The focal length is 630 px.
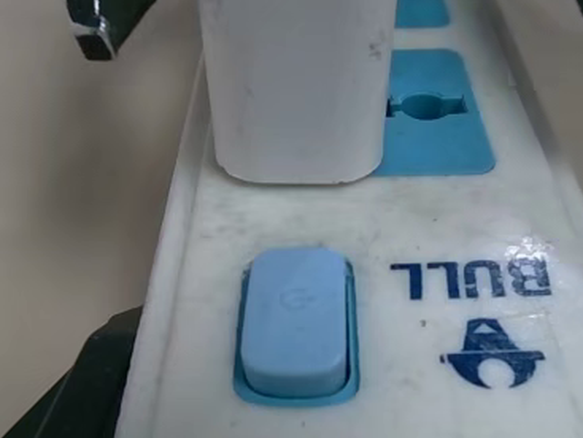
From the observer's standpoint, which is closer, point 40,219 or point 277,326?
point 277,326

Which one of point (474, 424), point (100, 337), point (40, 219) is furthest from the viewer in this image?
point (40, 219)

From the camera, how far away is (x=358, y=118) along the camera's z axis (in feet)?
0.271

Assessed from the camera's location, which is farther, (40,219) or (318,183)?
(40,219)

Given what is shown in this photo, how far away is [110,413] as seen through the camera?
6.9 cm

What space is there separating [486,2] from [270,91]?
0.068 metres

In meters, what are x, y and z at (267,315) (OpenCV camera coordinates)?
(-0.003, 0.011, 0.068)

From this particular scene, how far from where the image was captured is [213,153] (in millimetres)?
95

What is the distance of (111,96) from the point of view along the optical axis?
0.562 ft

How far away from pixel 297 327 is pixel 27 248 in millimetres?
82

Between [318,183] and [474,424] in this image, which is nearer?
[474,424]

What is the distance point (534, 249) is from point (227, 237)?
0.039 metres

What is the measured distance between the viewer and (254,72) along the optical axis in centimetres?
7.9

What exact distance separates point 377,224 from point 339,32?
2.4cm

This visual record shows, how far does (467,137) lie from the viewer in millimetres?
93

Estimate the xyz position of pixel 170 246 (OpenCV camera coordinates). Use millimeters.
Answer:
(-16, 4, 82)

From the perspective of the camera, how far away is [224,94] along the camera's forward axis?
83 mm

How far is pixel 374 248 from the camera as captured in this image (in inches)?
3.11

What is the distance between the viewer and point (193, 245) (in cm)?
8.1

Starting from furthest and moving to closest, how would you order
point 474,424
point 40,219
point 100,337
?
1. point 40,219
2. point 100,337
3. point 474,424

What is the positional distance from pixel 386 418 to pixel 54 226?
94mm

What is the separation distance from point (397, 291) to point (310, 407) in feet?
0.060

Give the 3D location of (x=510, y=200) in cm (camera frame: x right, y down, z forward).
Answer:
(3.0, -0.2, 8.5)
